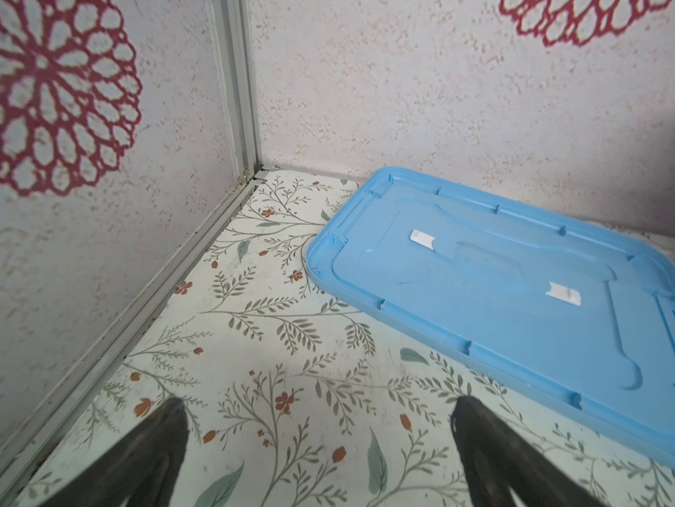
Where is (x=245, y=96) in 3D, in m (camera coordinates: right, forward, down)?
(-0.139, 0.418, -0.219)

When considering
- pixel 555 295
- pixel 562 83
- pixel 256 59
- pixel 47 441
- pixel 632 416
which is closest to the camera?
pixel 47 441

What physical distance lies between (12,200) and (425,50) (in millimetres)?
423

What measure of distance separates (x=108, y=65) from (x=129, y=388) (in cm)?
25.1

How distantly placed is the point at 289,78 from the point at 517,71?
0.291 metres

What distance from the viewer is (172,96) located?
0.312 m

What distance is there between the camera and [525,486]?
7.0 centimetres

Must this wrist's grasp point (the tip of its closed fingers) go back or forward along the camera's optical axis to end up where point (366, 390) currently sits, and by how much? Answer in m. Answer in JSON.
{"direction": "forward", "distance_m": 0.118}

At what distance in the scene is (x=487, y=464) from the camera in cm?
8.4

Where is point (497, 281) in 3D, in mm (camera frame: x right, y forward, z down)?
(160, 293, 26)

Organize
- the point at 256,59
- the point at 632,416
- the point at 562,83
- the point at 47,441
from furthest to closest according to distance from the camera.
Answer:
the point at 256,59 → the point at 562,83 → the point at 632,416 → the point at 47,441

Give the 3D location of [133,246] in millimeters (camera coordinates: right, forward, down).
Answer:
(-217, 291, -7)

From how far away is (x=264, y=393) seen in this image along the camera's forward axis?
0.672ft

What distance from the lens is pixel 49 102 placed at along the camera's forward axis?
198mm

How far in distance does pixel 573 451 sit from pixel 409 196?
0.283m

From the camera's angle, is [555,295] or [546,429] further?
[555,295]

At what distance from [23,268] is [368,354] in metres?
0.268

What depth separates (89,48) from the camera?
21.9 centimetres

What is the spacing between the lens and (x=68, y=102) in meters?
0.211

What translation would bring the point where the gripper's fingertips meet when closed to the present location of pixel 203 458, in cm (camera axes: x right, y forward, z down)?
(-7.9, 8.1, 7.0)

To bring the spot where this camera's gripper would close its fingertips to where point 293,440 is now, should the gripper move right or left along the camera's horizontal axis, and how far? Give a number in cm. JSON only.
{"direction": "left", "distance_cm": 2.4}

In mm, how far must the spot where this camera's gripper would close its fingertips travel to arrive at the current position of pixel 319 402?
120

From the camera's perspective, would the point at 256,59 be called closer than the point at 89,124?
No

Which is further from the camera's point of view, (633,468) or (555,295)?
(555,295)

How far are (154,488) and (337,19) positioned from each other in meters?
0.432

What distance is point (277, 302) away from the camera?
262 millimetres

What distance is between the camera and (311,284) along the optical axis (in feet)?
0.916
